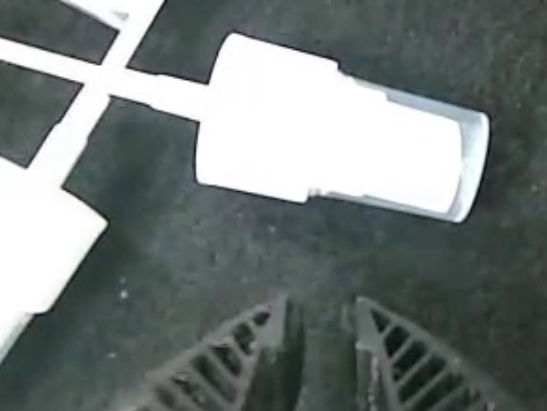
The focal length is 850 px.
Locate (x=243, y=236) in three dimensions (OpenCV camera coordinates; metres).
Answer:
(-0.005, 0.005, 0.141)

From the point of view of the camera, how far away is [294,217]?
14.3 centimetres

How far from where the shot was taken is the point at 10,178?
0.137m

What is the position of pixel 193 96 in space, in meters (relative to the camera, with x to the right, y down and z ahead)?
(-0.013, -0.018, 0.138)

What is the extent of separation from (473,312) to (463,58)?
0.042 metres

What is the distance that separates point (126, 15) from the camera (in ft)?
0.466

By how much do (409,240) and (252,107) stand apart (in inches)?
1.31

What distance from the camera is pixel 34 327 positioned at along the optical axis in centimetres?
15.2

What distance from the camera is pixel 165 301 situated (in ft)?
0.482

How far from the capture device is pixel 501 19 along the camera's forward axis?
13.5 centimetres

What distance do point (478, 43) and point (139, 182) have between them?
0.199ft

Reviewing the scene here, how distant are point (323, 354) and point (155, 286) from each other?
3.1cm

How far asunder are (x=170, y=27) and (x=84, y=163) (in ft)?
0.090

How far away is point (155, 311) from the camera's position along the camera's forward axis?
0.483ft

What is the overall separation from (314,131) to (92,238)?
39 mm

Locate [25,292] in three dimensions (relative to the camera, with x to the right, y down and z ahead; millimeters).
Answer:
(-38, 13, 137)

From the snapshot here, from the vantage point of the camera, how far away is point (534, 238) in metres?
0.133

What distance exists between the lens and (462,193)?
0.437 ft
